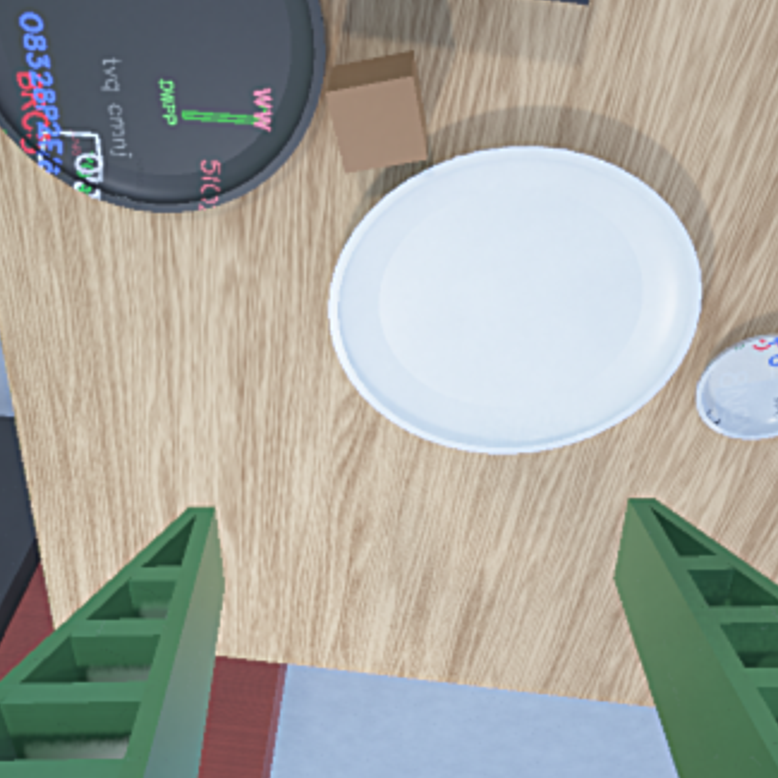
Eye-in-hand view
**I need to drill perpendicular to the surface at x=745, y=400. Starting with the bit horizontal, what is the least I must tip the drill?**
90 deg

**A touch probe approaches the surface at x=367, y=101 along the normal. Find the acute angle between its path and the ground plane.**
90 deg

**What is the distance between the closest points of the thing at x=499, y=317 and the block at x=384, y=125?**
1.1 cm

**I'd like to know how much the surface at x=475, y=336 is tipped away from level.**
0 deg

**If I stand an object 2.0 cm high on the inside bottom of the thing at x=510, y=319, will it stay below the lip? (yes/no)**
no

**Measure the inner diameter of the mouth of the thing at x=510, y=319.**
15.6 cm

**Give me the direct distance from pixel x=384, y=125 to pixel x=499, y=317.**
11.8 cm

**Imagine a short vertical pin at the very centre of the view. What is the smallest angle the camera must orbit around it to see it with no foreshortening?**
51 deg

